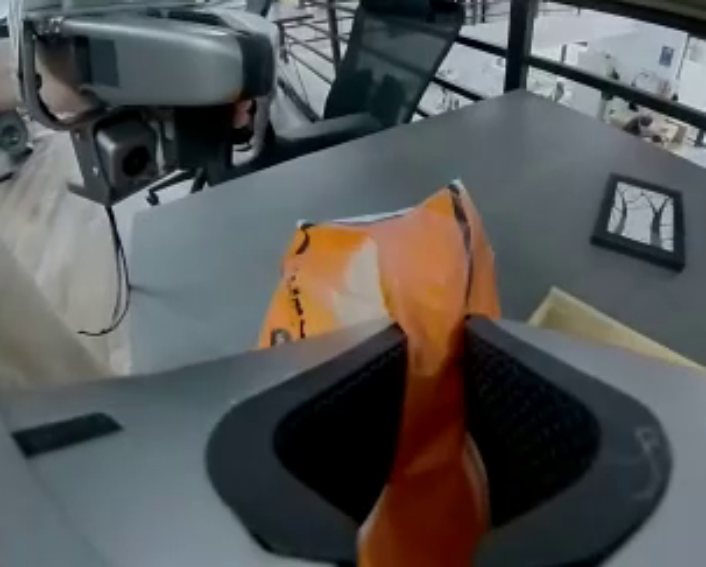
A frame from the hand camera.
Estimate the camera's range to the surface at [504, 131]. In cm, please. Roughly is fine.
54
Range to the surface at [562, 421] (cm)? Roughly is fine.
7
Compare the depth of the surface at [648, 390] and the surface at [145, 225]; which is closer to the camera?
surface at [648, 390]
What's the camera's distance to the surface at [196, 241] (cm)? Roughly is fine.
45
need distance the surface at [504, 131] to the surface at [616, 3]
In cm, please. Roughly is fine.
36
